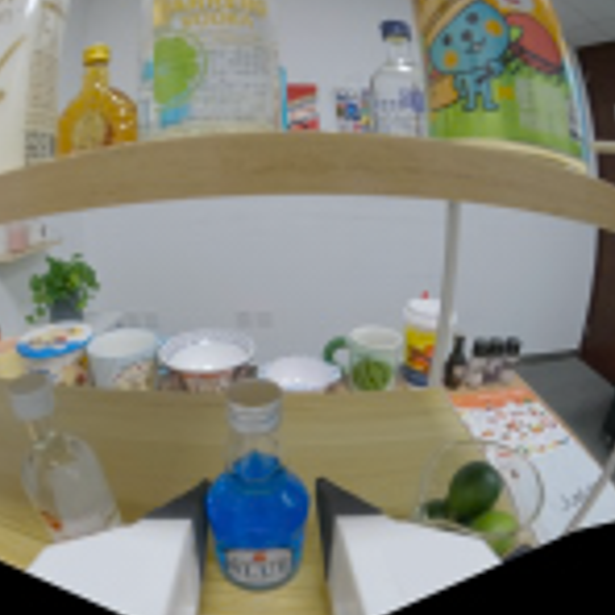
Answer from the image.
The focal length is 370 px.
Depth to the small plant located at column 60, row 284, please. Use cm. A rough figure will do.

I'd estimate 114cm.

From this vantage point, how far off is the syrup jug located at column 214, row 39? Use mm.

It's roughly 64mm from the lens.

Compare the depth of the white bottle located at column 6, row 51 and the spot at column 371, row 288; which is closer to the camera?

Going with the white bottle located at column 6, row 51.

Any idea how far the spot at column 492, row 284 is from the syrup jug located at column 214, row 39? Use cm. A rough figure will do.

Roughly 236cm.

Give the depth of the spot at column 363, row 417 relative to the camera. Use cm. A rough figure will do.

It's 26cm away.

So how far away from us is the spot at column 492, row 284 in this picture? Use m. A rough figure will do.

Somewhere near 2.09m.

